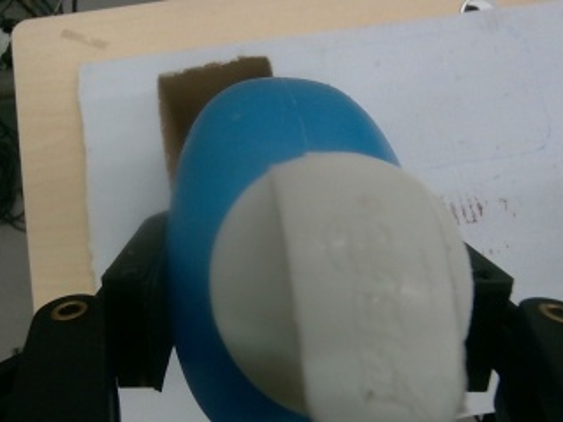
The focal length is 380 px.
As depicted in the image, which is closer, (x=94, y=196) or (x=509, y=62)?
(x=94, y=196)

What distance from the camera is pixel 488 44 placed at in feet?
1.748

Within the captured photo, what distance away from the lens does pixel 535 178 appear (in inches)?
20.19

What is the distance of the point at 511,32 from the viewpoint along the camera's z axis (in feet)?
1.766

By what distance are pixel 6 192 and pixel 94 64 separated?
2.685 feet

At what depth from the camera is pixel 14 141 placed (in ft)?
3.546

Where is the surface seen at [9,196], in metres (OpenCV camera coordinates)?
(-0.804, -0.044, 1.060)

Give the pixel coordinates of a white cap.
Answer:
(343, 291)

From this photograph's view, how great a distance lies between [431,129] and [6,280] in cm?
118.6

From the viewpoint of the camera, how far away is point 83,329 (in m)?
0.062

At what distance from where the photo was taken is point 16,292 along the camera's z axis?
3.459ft

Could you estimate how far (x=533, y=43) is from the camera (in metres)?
0.539

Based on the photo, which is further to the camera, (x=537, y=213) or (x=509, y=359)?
(x=537, y=213)

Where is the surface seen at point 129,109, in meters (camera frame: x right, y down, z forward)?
(-0.198, -0.131, 0.480)

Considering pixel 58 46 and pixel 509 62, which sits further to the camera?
pixel 509 62

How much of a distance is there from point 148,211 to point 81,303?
414 mm

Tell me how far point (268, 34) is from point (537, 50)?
1.185ft

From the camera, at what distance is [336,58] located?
20.03 inches
